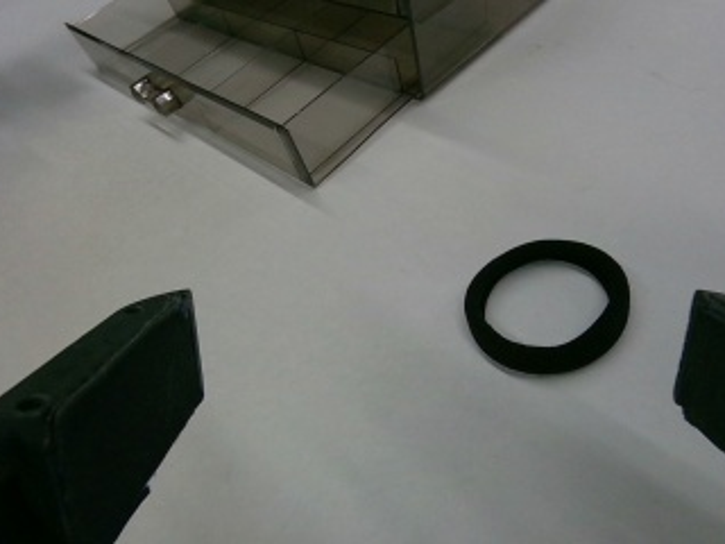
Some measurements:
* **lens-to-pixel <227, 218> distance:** 209 millimeters
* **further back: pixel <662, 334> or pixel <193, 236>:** pixel <193, 236>
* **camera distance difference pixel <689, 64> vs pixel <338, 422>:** 61 millimeters
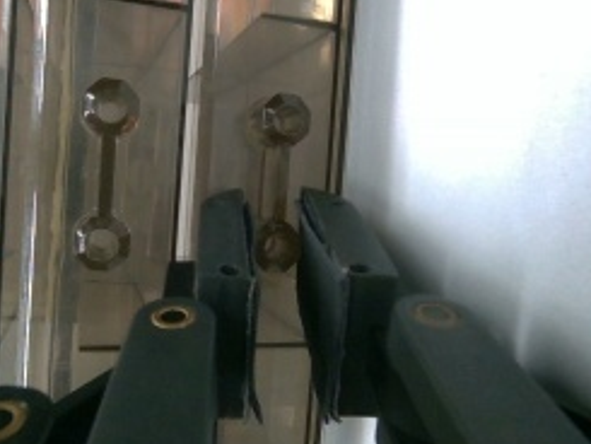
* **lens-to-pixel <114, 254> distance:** 84 millimeters
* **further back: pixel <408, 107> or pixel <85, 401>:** pixel <408, 107>
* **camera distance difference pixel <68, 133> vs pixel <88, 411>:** 23 millimeters
